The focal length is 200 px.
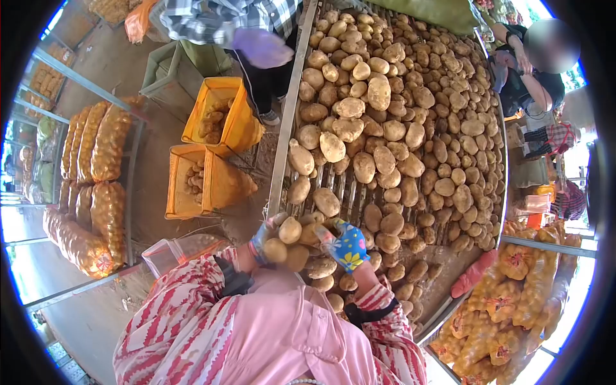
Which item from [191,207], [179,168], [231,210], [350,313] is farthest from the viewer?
[231,210]

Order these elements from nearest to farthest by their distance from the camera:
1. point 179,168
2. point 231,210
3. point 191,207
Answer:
point 179,168
point 191,207
point 231,210

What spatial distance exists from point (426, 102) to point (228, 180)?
0.910 meters

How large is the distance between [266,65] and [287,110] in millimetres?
139

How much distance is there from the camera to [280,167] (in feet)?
1.512

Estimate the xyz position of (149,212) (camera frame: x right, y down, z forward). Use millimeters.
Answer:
(-1160, 183, 1166)

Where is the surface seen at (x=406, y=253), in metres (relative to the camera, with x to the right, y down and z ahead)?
(0.337, 0.209, 0.550)

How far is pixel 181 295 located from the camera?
9.37 inches

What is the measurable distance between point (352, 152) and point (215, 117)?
716 millimetres

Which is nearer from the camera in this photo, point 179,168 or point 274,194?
point 274,194

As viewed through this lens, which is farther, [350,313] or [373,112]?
[373,112]

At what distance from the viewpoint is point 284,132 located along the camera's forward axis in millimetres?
463

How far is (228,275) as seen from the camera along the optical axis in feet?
1.160

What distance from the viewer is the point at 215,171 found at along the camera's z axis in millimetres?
759

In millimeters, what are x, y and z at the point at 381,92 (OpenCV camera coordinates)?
(203, -245, 430)

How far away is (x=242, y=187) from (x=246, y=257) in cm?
76.2

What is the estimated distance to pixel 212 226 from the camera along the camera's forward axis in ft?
3.920

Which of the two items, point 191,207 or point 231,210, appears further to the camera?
point 231,210

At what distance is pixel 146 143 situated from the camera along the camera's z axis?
1.188 m

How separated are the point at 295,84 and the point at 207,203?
0.529 m

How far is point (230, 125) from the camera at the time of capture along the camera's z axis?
0.714 meters

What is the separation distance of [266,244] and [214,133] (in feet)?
2.384

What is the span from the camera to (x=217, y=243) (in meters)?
1.101
